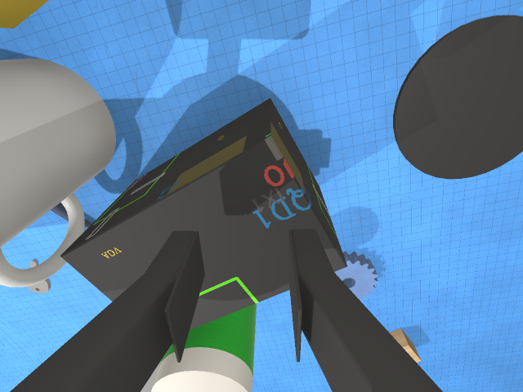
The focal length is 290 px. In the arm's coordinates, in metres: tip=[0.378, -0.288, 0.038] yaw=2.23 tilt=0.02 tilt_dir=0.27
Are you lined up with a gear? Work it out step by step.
Gear: pixel (358, 274)
Where the gripper would land: (248, 222)
Gap right in the picture ≈ 0.085 m
Gap up in the picture ≈ -0.108 m
Picture right, in the arm's axes = (cos(yaw), sin(yaw)) = (cos(2.23), sin(2.23)) = (-0.612, 0.790)
Picture up, in the arm's axes = (-sin(yaw), cos(yaw)) = (-0.790, -0.612)
Move = gap right × picture right + gap up × picture up = 0.085 × (-0.612, 0.790) + (-0.108) × (-0.790, -0.612) = (0.033, 0.133) m
Goal = tip + move = (0.378, -0.288) + (0.033, 0.133) = (0.411, -0.155) m
Length of the move = √(0.033² + 0.133²) = 0.137 m
Lined up (within 0.02 m)? 0.137 ≥ 0.02, so no
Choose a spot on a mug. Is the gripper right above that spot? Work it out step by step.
Mug: pixel (46, 153)
Where the gripper would land: (248, 222)
Gap right in the picture ≈ -0.102 m
Gap up in the picture ≈ 0.026 m
Picture right, in the arm's axes = (cos(yaw), sin(yaw)) = (cos(2.23), sin(2.23)) = (-0.612, 0.790)
Picture up, in the arm's axes = (-sin(yaw), cos(yaw)) = (-0.790, -0.612)
Move = gap right × picture right + gap up × picture up = -0.102 × (-0.612, 0.790) + 0.026 × (-0.790, -0.612) = (0.042, -0.096) m
Goal = tip + move = (0.378, -0.288) + (0.042, -0.096) = (0.420, -0.384) m
Length of the move = √(0.042² + (-0.096)²) = 0.105 m
Lined up (within 0.02 m)? 0.105 ≥ 0.02, so no
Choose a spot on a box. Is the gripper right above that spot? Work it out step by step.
Box: pixel (226, 213)
Where the gripper would land: (248, 222)
Gap right in the picture ≈ -0.009 m
Gap up in the picture ≈ 0.005 m
Picture right, in the arm's axes = (cos(yaw), sin(yaw)) = (cos(2.23), sin(2.23)) = (-0.612, 0.790)
Picture up, in the arm's axes = (-sin(yaw), cos(yaw)) = (-0.790, -0.612)
Move = gap right × picture right + gap up × picture up = -0.009 × (-0.612, 0.790) + 0.005 × (-0.790, -0.612) = (0.002, -0.010) m
Goal = tip + move = (0.378, -0.288) + (0.002, -0.010) = (0.380, -0.298) m
Length of the move = √(0.002² + (-0.010)²) = 0.010 m
Lined up (within 0.02 m)? 0.010 < 0.02, so yes
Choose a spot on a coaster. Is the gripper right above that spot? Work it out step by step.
Coaster: pixel (464, 100)
Where the gripper would land: (248, 222)
Gap right in the picture ≈ 0.138 m
Gap up in the picture ≈ 0.035 m
Picture right, in the arm's axes = (cos(yaw), sin(yaw)) = (cos(2.23), sin(2.23)) = (-0.612, 0.790)
Picture up, in the arm's axes = (-sin(yaw), cos(yaw)) = (-0.790, -0.612)
Move = gap right × picture right + gap up × picture up = 0.138 × (-0.612, 0.790) + 0.035 × (-0.790, -0.612) = (-0.112, 0.088) m
Goal = tip + move = (0.378, -0.288) + (-0.112, 0.088) = (0.266, -0.200) m
Length of the move = √((-0.112)² + 0.088²) = 0.142 m
Lined up (within 0.02 m)? 0.142 ≥ 0.02, so no
